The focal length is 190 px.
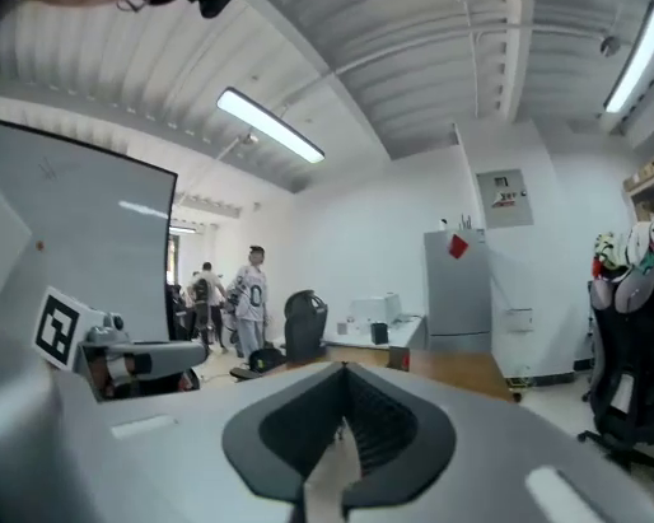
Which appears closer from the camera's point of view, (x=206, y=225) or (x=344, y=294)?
(x=344, y=294)

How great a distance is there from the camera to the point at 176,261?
3.935 meters

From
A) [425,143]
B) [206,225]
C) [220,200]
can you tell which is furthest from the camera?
[206,225]

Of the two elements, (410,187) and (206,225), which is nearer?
(410,187)

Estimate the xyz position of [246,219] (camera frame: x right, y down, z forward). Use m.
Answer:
(-1.723, -0.891, 3.937)

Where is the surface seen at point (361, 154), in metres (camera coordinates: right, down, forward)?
(0.464, -1.503, 2.464)

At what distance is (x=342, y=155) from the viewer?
8.215 feet

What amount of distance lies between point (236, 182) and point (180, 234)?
2294 mm

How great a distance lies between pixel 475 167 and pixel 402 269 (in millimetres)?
1399

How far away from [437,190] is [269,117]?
1.905 meters

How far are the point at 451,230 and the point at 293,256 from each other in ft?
7.621

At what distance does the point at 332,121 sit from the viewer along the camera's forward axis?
6.275 ft

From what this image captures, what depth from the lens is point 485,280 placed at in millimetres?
1225

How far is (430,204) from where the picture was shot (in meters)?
2.001

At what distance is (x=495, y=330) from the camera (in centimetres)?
135.9

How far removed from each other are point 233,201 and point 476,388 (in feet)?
14.194

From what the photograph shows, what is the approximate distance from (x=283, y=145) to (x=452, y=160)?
2131 mm

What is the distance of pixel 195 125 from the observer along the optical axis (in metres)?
1.770

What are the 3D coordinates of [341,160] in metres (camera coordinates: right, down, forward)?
(0.192, -1.471, 2.622)

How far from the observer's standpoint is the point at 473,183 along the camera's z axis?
1.571 m

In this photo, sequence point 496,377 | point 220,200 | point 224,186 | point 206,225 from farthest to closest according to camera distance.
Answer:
point 206,225 > point 220,200 > point 224,186 > point 496,377

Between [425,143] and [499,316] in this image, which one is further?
[425,143]

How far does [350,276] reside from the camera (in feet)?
8.203
